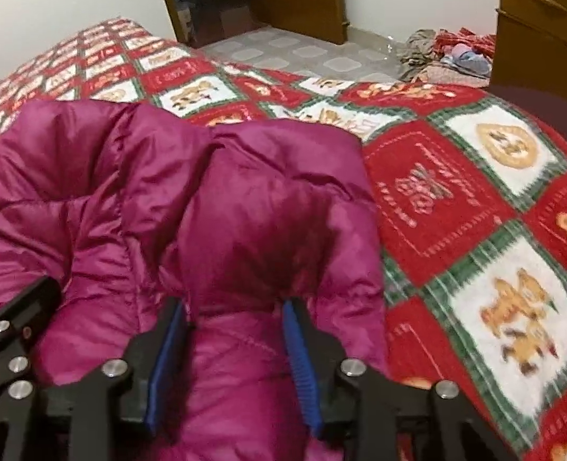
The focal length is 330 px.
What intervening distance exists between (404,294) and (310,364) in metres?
0.078

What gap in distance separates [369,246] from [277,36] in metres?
2.482

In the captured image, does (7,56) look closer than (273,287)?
No

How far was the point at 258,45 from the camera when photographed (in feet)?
6.708

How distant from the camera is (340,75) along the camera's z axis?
1590mm

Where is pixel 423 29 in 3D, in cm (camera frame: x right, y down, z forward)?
(77.5, -102.5, 134.6)

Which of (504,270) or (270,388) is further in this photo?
(504,270)

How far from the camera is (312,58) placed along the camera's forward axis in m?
1.776

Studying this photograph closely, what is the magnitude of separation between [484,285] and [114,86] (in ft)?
1.513

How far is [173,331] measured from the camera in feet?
0.298

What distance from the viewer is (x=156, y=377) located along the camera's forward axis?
7.1cm

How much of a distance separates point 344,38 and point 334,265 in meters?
2.151

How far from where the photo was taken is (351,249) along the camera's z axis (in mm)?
122

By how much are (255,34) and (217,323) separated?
2.663 m

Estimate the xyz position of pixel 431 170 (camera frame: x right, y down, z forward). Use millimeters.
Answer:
(94, -36, 187)

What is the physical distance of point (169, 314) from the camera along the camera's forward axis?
0.096 m

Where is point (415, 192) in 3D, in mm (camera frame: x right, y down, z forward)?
(78, -22, 178)

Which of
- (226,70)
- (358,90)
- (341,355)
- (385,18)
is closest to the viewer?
(341,355)

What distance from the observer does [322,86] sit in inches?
12.18

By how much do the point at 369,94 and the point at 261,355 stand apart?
0.251 m

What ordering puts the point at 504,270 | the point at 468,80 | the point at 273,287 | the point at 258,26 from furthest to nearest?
the point at 258,26 → the point at 468,80 → the point at 504,270 → the point at 273,287

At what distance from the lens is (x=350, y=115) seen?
245 mm

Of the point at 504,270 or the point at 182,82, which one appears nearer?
the point at 504,270
